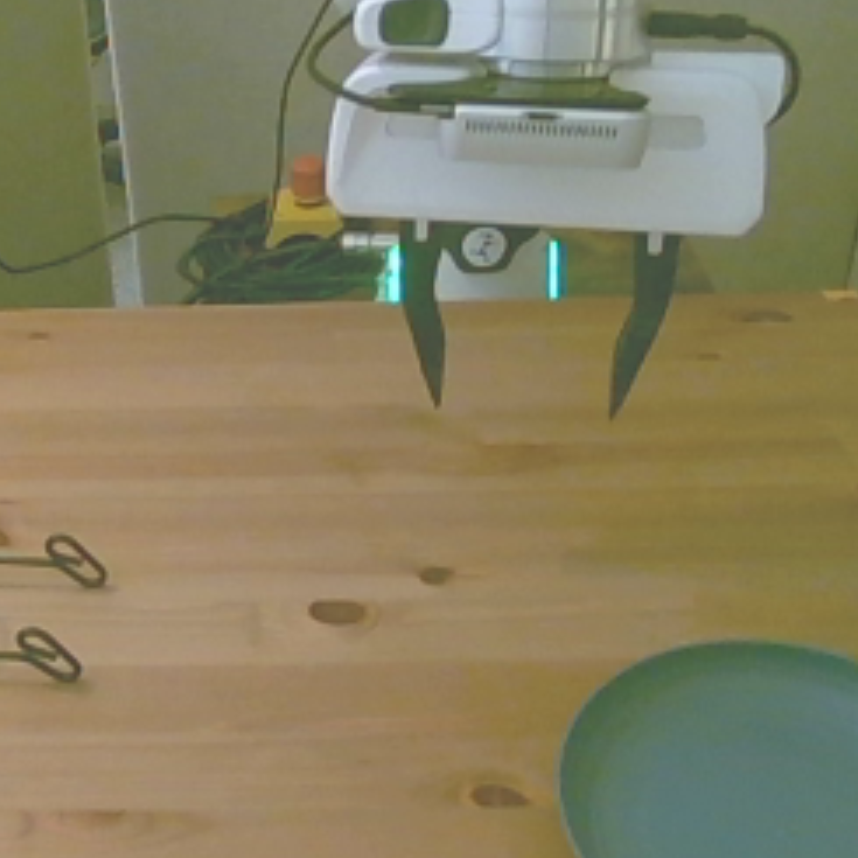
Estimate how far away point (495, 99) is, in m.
0.61
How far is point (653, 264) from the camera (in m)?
0.63
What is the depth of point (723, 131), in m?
0.60
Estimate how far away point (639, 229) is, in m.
0.63
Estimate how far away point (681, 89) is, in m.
0.59
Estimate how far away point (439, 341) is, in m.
0.67
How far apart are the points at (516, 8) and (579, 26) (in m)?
0.03
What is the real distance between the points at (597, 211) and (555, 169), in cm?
2.7
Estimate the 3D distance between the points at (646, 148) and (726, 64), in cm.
4.8
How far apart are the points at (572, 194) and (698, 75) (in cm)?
7.3
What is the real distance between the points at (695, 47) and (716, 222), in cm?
7.7
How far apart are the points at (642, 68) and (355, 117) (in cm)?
12.7
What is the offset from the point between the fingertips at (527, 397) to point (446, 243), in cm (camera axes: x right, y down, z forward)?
-4.5, -7.3, -3.4
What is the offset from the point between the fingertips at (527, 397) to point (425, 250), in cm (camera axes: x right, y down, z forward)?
-5.4, -7.0, -3.1
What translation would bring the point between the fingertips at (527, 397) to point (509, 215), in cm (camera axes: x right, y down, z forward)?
-1.8, -8.4, -5.2
